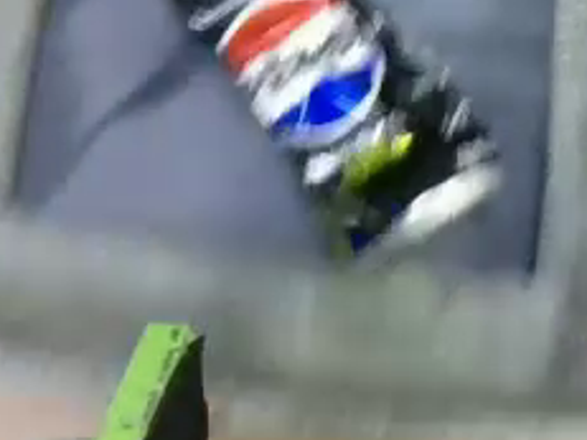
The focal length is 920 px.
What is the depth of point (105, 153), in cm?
27.3
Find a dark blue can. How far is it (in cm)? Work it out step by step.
Pixel: (321, 64)
Opposite edges: (253, 115), (391, 23)
Size in pixels = √((391 − 253)² + (115 − 23)²) = 166 px
True size ≈ 4.7 cm
Depth = focal length × true size / size in pixels = 920 × 4.7 / 166 = 26.0 cm
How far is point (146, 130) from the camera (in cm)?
27.6
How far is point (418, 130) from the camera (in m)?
0.249
